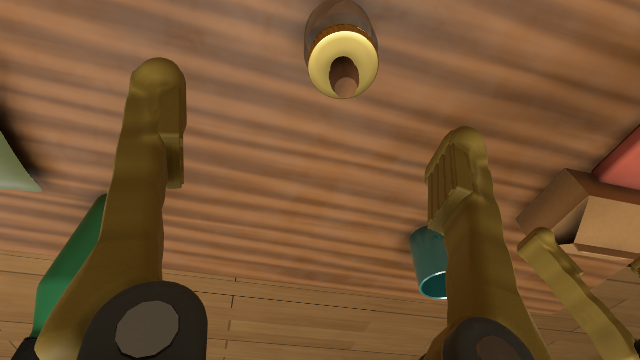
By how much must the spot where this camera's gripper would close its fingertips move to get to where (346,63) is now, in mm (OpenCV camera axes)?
(22, -73, 138)

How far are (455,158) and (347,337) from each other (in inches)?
80.61

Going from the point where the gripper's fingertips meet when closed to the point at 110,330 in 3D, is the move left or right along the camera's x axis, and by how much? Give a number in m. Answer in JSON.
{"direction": "left", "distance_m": 0.032}

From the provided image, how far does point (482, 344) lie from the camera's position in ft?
0.212

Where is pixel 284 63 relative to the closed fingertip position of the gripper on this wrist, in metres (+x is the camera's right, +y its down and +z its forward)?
(-0.041, -0.112, 0.248)

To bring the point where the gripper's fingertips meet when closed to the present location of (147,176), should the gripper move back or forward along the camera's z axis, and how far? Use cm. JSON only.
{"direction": "back", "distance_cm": 5.3}

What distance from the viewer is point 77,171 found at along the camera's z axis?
1.588 ft

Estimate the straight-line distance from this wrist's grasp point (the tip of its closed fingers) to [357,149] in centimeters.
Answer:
33.7

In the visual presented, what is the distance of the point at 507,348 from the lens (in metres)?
0.065

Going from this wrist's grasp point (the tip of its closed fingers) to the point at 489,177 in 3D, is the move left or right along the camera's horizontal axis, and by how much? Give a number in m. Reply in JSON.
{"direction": "right", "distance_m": 0.061}

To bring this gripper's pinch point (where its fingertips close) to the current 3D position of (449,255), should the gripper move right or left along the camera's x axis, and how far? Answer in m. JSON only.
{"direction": "right", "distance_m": 0.042}

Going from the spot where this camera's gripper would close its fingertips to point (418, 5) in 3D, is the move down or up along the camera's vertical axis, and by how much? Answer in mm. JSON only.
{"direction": "up", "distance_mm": 159}

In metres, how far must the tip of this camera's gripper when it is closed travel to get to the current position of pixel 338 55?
0.176

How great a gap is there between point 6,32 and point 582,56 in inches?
25.25

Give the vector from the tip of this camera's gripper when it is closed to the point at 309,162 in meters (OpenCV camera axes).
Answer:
(-0.015, -0.003, 0.347)

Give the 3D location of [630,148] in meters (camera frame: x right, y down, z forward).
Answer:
(0.421, -0.043, 0.448)

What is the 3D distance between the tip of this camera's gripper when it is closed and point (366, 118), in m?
0.311

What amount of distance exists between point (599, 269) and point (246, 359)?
6.694 ft

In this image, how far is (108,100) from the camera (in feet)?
1.343

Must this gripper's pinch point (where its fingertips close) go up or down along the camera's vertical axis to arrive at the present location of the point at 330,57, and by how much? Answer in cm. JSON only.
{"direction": "up", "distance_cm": 8.4}
